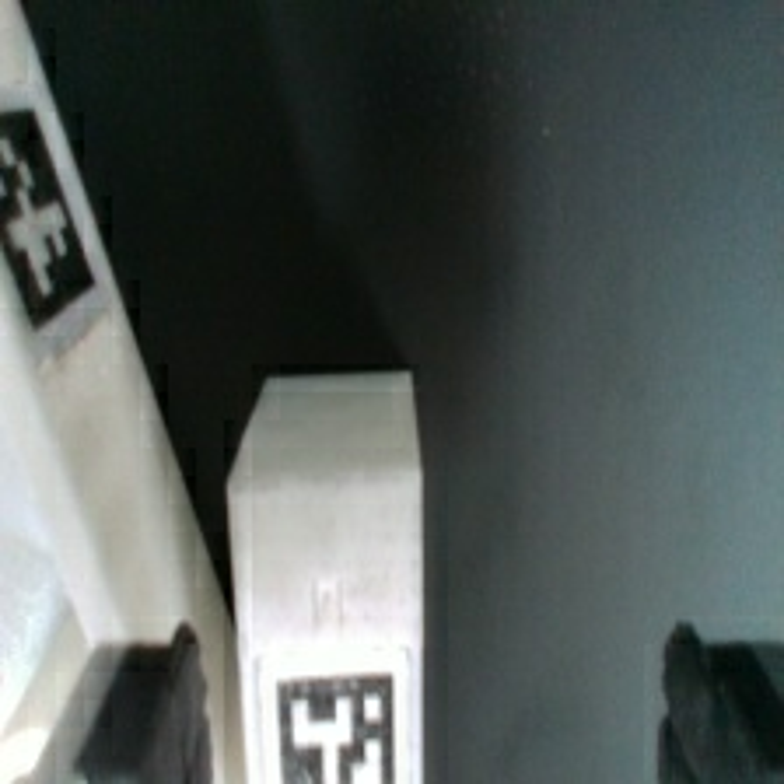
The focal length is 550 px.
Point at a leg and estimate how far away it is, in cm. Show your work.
Position in the image: (334, 582)
Opposite edges: (232, 577), (421, 577)
Size in the image = 421 − 232 = 189 px
Actual size ≈ 3.0 cm
Depth = focal length × actual size ÷ size in the image = 550 × 3.0 ÷ 189 = 8.7 cm
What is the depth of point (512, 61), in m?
0.105
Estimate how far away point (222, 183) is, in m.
0.107
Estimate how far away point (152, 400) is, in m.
0.111
